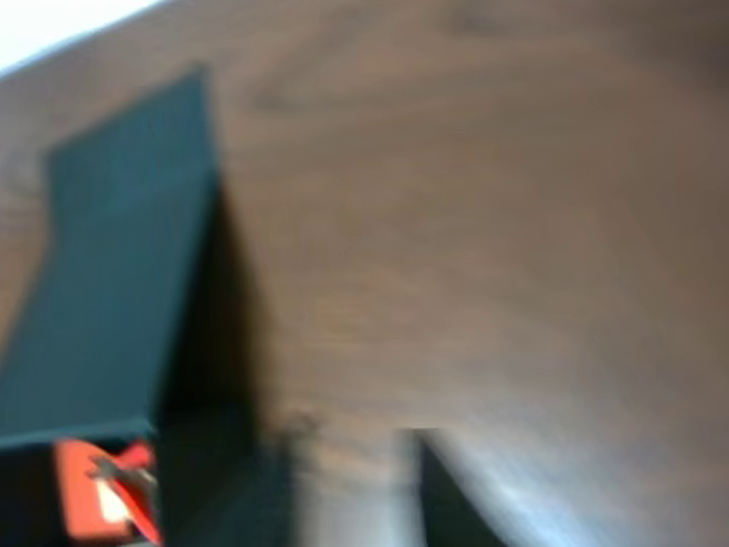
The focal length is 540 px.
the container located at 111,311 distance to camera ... 34.4 cm
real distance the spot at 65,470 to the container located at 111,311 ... 15.5 cm
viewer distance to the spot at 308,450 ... 32.2 cm
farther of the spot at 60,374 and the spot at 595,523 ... the spot at 60,374
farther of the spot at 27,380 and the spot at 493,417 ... the spot at 27,380
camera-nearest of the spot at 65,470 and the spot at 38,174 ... the spot at 65,470
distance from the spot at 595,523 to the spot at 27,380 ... 35.7 cm
